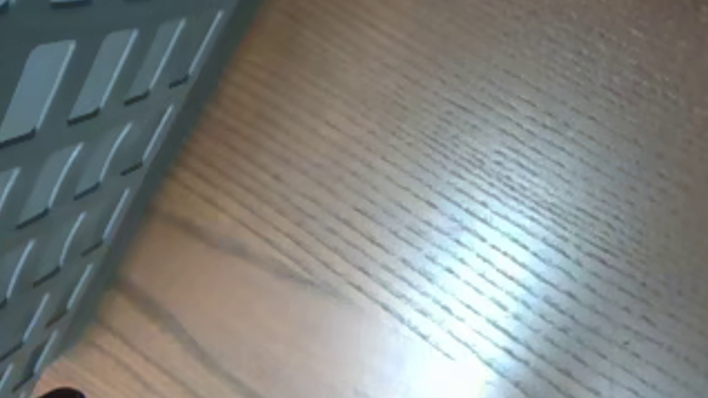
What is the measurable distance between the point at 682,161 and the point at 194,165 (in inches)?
7.30

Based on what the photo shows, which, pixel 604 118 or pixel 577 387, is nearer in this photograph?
pixel 604 118

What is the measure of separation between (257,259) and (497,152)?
0.361ft

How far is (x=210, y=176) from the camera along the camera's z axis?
11.72 inches

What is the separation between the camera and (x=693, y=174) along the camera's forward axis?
22.2 centimetres

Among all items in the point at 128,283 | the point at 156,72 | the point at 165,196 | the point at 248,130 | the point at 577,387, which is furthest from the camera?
the point at 128,283

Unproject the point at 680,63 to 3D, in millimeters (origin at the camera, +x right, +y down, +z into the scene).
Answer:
(102, -43, 216)

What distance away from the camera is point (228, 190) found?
296 millimetres

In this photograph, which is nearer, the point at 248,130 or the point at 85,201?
the point at 85,201

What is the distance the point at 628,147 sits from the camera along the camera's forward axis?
0.229 m

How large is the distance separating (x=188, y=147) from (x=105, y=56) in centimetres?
11.6

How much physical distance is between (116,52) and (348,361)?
15.8 cm

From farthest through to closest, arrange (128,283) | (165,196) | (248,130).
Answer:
(128,283)
(165,196)
(248,130)

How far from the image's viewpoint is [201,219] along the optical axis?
0.305 m

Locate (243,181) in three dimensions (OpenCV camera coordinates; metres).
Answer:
(-0.042, -0.007, 0.292)

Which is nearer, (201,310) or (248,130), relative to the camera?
(248,130)

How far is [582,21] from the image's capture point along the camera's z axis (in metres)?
0.225

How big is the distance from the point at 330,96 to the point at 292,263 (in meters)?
0.070

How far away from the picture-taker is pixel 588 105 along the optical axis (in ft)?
0.755

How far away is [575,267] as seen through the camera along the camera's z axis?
9.70 inches

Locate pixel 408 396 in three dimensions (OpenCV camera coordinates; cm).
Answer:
(2.2, 7.8, 28.7)

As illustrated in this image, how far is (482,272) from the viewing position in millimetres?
261

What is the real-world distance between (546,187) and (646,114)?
0.042 meters
